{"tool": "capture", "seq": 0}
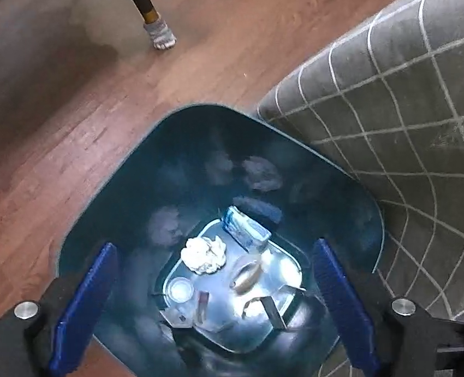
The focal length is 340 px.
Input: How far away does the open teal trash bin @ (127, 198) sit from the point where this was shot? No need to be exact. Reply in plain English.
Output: 31 cm.
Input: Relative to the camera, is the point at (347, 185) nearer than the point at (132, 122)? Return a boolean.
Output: true
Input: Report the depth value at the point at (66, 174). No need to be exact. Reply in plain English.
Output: Roughly 58 cm from the viewpoint.
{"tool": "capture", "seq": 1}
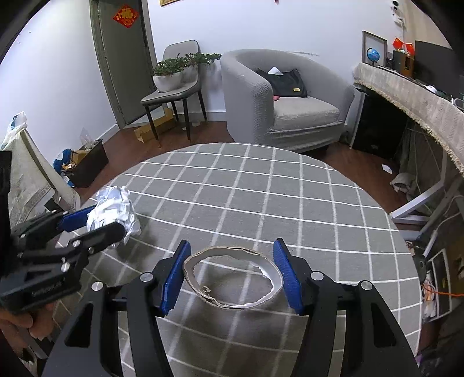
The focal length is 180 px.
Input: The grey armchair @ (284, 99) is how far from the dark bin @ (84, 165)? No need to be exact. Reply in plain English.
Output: I'd say 154 cm.
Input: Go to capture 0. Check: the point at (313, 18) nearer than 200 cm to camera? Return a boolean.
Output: true
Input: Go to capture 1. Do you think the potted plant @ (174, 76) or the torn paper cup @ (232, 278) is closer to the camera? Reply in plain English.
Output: The torn paper cup sits closer.
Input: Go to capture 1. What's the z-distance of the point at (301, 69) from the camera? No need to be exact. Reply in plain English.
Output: That's 91 cm.
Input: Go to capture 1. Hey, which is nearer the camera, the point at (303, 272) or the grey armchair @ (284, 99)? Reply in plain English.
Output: Closer: the point at (303, 272)
